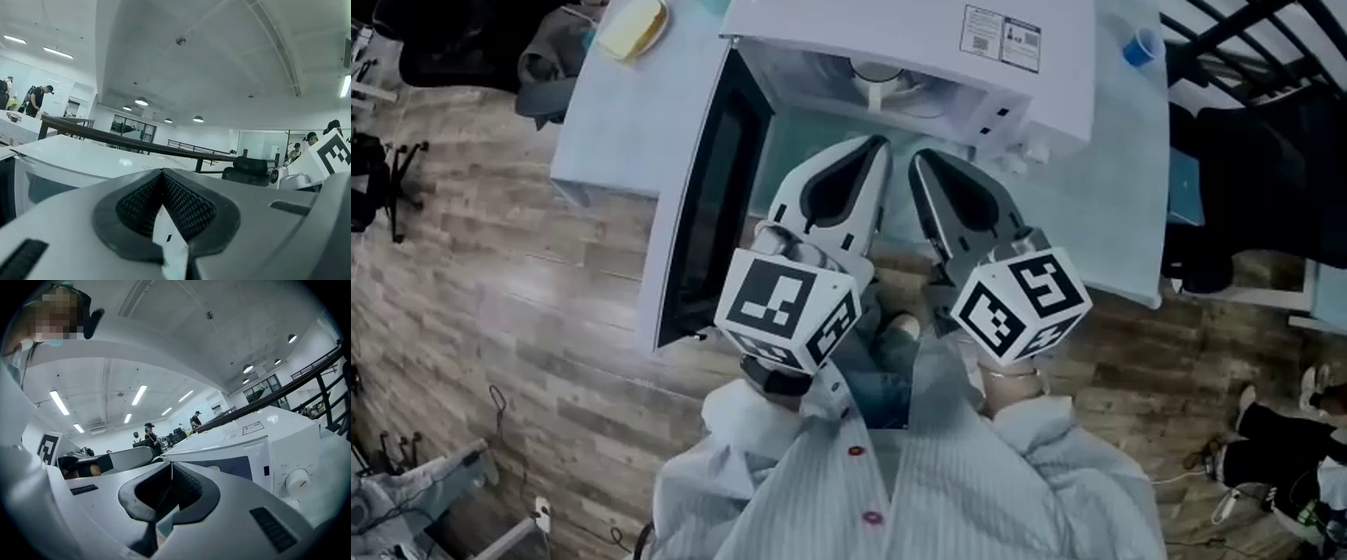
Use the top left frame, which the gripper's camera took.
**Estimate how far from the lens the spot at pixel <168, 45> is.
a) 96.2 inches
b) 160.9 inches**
a

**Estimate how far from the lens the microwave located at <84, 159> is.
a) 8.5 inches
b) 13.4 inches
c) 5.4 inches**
a

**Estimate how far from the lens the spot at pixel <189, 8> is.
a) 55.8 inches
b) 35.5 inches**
a

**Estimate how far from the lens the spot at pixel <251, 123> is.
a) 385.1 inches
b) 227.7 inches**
b

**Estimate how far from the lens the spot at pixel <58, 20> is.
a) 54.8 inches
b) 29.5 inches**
a

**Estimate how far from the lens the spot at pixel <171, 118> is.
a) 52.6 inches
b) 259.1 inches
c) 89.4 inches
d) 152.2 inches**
b

